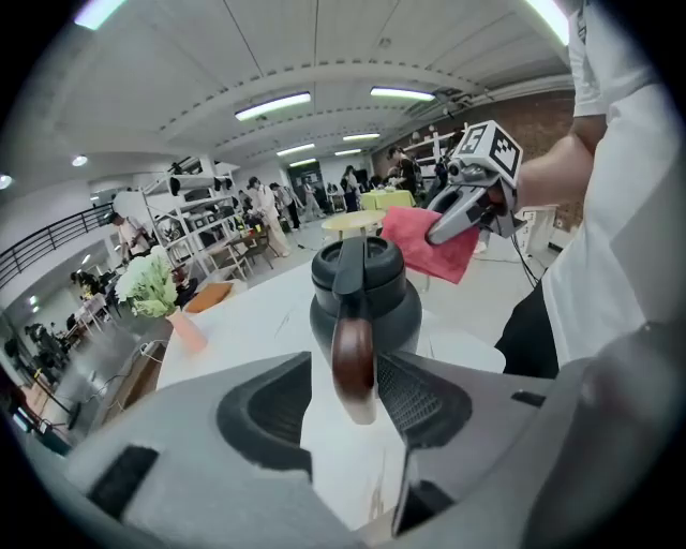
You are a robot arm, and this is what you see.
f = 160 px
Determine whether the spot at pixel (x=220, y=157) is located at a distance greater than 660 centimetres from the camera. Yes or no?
No
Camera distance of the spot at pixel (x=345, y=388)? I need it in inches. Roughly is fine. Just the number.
4
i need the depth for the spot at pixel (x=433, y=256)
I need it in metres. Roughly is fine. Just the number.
0.22
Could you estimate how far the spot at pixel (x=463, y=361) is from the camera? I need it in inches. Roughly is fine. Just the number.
9
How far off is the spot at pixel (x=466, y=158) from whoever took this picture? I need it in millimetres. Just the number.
169
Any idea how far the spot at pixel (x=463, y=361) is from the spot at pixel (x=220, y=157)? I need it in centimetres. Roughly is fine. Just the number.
587
